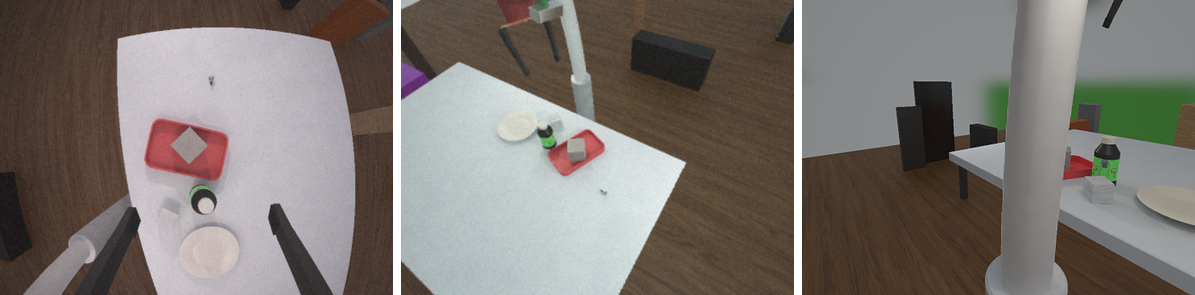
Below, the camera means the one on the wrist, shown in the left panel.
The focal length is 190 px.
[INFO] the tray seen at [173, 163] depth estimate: 46.5cm
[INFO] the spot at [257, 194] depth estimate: 48.2cm
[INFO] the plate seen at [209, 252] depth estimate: 46.0cm
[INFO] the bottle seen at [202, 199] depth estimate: 35.9cm
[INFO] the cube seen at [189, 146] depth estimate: 41.3cm
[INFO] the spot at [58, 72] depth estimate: 135.9cm
